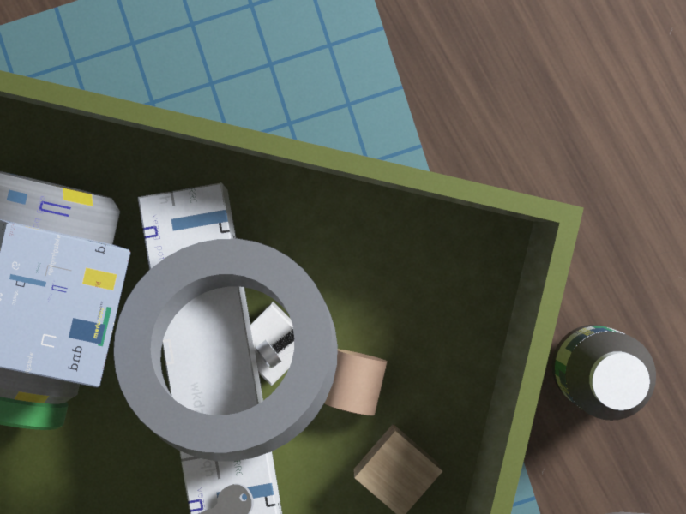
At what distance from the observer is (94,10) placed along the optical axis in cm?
108.1

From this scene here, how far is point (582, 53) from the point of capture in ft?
3.569

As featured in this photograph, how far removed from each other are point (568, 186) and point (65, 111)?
11.58 inches

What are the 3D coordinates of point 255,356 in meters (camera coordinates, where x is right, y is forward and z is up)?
(-0.049, 1.051, -0.056)

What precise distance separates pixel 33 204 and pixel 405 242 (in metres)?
0.220

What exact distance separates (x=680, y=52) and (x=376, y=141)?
7.26 inches

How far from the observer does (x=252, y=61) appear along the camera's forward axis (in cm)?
108.3

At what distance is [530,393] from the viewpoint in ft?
3.179

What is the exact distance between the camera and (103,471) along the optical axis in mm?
1084

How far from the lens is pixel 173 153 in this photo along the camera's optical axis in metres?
1.081

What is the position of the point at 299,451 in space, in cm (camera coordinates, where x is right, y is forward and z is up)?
(-2.5, 108.6, -11.2)

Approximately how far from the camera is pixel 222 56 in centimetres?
108.3

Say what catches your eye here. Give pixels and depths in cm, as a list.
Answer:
- bottle [604,372]: 99.0 cm
- key [232,501]: 99.9 cm

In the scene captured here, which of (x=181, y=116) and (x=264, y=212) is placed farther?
(x=264, y=212)

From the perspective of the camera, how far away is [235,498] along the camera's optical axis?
999 mm

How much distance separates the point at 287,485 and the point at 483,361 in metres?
0.134

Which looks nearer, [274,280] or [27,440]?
[274,280]
